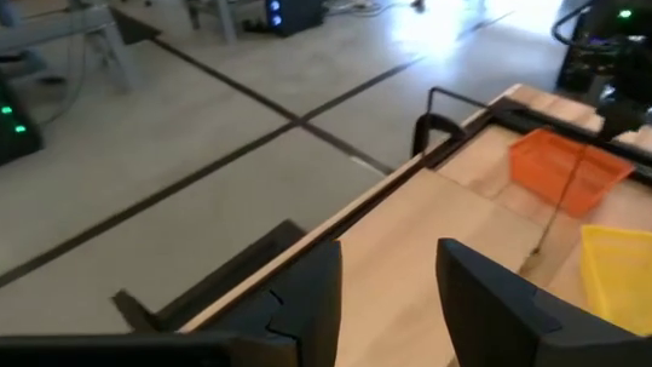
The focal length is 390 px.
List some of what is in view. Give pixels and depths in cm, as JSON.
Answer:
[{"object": "board", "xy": [446, 204], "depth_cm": 54.6}]

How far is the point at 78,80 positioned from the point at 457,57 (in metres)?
2.875

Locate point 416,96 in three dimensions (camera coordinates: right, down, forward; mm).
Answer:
(607, -580, 2584)

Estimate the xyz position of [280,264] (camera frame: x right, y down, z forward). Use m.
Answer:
(-0.060, 0.107, 0.522)

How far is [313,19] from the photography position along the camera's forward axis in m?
3.636

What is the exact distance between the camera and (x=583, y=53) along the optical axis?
497mm

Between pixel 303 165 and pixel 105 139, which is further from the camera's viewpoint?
pixel 105 139

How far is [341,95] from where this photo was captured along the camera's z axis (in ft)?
8.722

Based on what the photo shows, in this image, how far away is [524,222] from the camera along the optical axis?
509 millimetres

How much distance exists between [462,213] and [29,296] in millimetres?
1759

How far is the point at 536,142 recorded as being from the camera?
2.087ft

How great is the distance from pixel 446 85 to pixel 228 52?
1818 mm

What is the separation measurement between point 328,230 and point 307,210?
1283mm

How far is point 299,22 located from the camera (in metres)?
3.552

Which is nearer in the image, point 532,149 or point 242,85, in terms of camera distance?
point 532,149

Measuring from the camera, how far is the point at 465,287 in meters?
0.083

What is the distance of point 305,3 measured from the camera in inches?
137.83

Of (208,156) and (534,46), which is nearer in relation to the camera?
(208,156)
